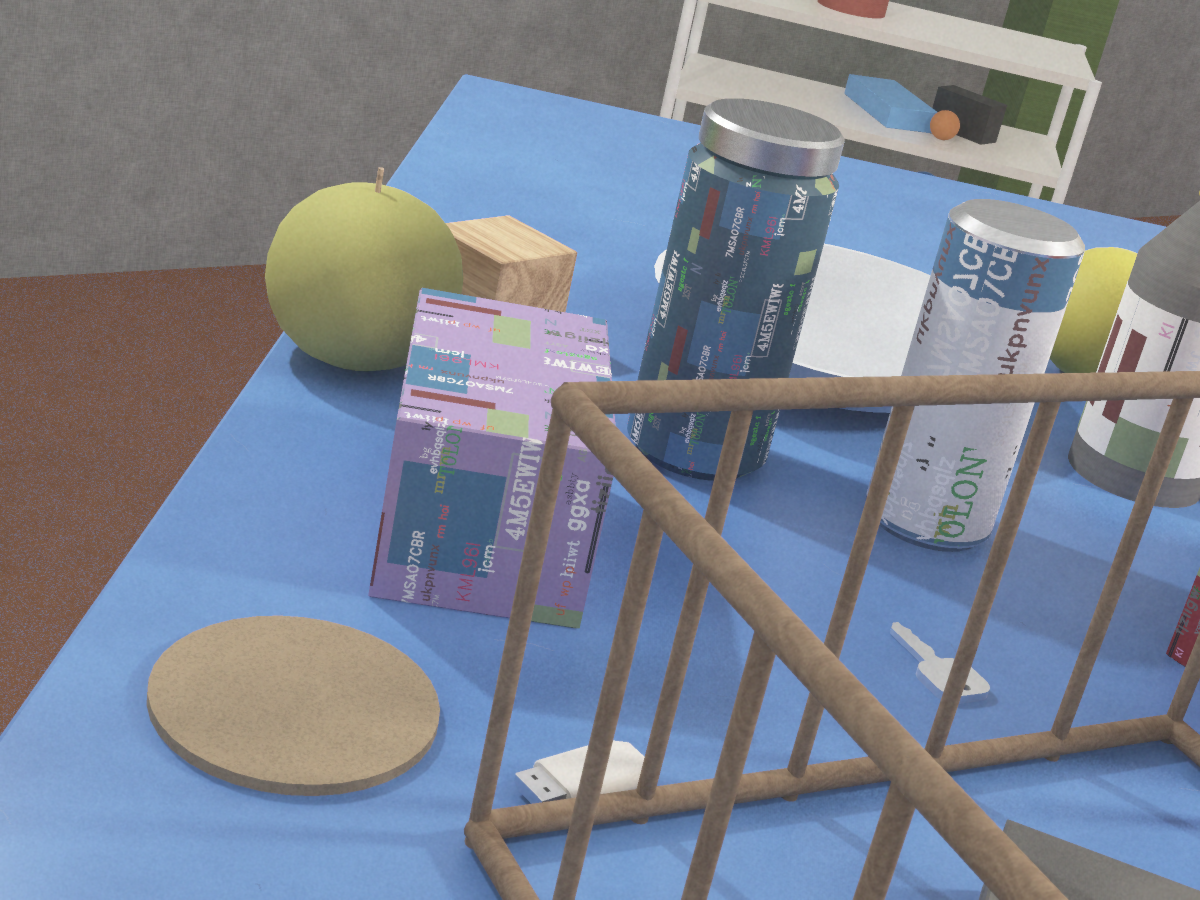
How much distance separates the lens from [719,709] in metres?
0.581

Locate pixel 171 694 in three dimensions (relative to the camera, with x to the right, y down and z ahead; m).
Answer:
(-0.126, 0.072, 0.523)

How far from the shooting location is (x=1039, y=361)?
0.684 metres

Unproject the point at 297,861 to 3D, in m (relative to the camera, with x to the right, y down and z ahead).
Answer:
(-0.081, 0.110, 0.475)

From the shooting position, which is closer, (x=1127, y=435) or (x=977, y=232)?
(x=977, y=232)

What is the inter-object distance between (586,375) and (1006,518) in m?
0.170

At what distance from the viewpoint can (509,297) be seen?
792mm

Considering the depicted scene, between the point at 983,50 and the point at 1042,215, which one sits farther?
the point at 983,50

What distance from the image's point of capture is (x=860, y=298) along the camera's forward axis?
926 millimetres

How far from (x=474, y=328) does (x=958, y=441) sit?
0.194m

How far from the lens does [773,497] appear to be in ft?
2.398

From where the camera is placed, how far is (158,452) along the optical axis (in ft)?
8.266

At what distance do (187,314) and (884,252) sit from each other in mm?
2094

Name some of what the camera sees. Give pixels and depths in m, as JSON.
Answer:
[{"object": "key", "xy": [938, 668], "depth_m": 0.626}, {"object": "jar", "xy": [737, 272], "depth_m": 0.688}]

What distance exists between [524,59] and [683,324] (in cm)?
274.6

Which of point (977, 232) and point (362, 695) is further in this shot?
point (977, 232)

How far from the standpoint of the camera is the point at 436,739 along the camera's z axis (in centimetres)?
53.6

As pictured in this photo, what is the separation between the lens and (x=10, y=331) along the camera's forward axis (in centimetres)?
277.7
